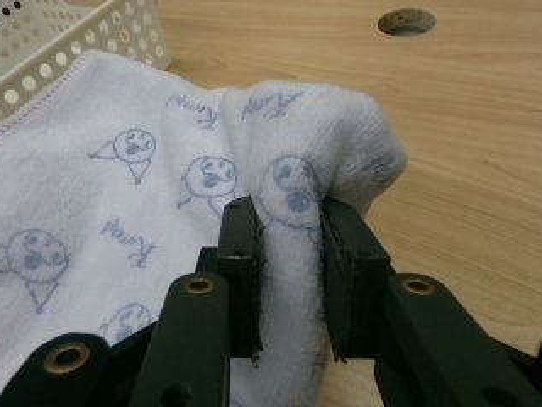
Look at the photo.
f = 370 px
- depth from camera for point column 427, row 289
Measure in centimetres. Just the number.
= 7.0
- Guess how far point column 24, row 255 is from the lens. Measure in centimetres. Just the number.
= 11.6
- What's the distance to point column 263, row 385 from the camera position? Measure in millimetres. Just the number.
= 84
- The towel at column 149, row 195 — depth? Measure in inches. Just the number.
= 5.3
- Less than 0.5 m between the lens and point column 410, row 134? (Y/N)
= Y.
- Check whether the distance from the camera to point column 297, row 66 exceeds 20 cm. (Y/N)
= Y.
